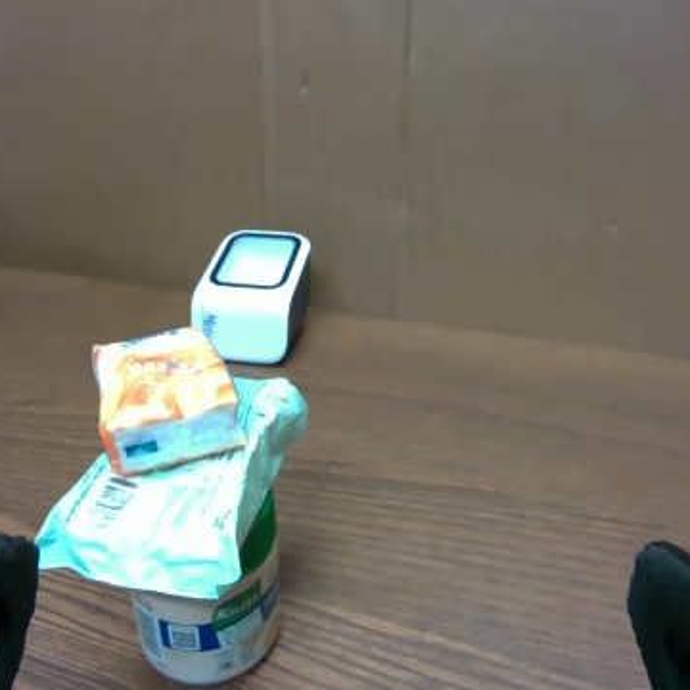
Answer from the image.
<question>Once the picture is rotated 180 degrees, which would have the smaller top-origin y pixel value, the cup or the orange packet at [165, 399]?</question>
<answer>the cup</answer>
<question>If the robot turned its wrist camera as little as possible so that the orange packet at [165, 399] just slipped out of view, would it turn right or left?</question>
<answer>right</answer>
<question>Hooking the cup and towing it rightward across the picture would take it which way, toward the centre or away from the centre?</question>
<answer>toward the centre</answer>
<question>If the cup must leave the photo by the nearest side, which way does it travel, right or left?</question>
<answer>left</answer>
